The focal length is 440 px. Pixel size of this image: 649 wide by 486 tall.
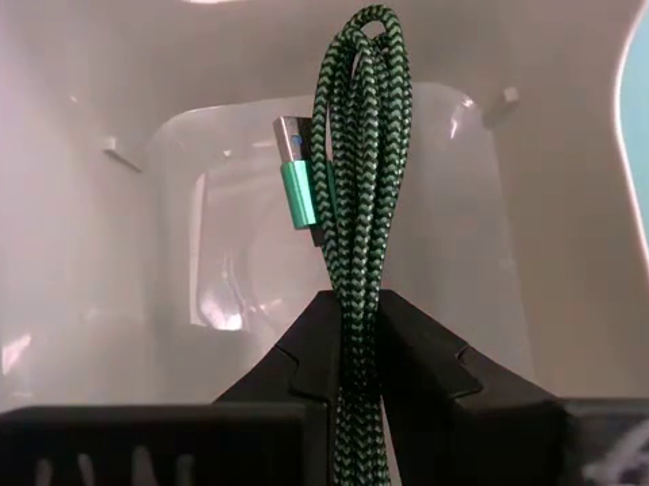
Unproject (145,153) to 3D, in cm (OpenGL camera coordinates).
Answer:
(-6.0, 3.0, -14.7)

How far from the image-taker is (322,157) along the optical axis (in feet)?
0.34

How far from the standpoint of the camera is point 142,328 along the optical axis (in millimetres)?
141

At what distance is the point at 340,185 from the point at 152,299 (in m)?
0.08

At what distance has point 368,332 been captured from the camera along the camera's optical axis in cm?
9.3

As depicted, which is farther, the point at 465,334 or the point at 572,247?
the point at 465,334

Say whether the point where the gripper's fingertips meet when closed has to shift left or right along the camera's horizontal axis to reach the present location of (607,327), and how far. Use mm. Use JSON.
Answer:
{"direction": "right", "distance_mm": 57}

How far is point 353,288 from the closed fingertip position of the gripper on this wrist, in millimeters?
18

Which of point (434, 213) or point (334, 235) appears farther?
point (434, 213)

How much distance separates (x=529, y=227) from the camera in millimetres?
127

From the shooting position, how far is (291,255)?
0.14m

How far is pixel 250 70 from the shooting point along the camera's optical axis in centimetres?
13.7

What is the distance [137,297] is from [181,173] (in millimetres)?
43

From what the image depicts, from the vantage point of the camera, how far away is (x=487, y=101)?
0.13 metres

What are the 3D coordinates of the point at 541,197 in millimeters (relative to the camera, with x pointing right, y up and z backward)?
(59, 12, -120)

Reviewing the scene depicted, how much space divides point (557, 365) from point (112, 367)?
0.442 feet

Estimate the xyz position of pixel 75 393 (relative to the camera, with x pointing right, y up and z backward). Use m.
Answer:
(-0.079, -0.048, -0.137)

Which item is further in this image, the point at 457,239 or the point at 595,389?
the point at 457,239

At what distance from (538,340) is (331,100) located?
3.69 inches

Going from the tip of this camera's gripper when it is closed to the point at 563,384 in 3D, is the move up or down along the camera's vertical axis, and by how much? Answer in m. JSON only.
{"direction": "down", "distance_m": 0.022}

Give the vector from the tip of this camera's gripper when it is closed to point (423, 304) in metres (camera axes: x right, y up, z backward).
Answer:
(0.022, -0.002, -0.034)

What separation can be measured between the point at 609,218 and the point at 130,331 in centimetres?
13.8

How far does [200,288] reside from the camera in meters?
0.14

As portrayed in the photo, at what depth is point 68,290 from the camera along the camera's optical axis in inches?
5.58

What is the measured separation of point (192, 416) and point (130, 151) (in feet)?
0.42
